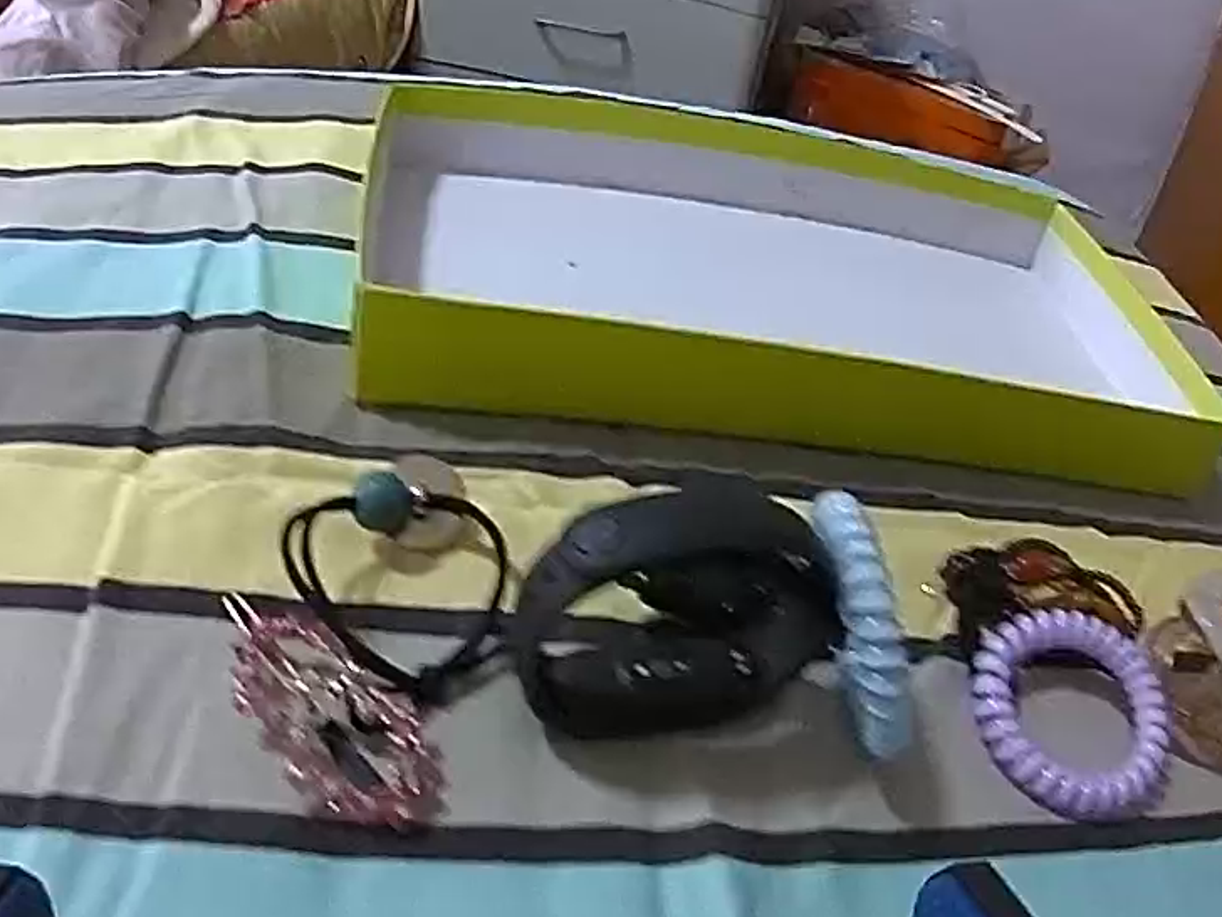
> Taking the green box near column 563, row 254 as the starting point, is the pink sparkly clip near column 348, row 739 up or down in the frame?
[A] up
[B] down
[B]
> State whether the pink sparkly clip lies to the right or left of the green box near column 563, row 254 as seen in the image.
[A] right
[B] left
[B]
> Is the pink sparkly clip thinner than 1 cm in width?
[A] No
[B] Yes
[A]
